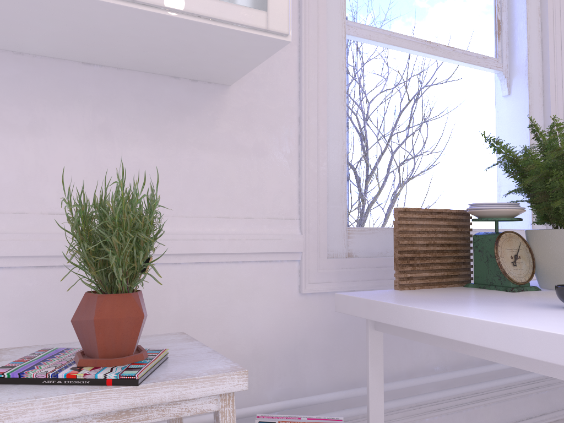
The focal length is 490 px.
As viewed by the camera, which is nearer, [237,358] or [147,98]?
[147,98]

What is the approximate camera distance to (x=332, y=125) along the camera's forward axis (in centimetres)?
172

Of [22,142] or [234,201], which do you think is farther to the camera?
[234,201]

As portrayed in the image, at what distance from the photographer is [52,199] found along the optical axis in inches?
49.5

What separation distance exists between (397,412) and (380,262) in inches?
21.2

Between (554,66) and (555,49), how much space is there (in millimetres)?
85

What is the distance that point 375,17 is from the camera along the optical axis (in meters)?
1.98

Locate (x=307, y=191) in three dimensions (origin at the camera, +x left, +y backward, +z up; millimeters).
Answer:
(-84, -1608, 66)

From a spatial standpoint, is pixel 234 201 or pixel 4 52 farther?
pixel 234 201

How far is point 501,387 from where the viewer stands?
202cm

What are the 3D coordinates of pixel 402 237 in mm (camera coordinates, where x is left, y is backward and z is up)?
(-348, -1405, -75)

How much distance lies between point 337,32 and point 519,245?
0.95 m

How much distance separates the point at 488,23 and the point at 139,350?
86.2 inches

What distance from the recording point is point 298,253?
62.1 inches

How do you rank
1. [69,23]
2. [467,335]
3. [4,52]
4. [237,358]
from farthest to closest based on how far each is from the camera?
[237,358], [4,52], [69,23], [467,335]

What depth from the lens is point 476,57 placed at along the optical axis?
2229 millimetres

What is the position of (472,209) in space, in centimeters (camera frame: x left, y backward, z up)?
(-56, -144, 1)

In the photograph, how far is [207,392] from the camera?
0.83m

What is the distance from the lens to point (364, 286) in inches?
66.7

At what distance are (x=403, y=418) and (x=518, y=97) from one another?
154cm

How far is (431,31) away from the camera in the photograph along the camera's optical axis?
213cm

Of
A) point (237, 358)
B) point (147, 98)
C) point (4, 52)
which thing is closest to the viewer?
point (4, 52)

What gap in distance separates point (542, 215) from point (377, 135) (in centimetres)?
224
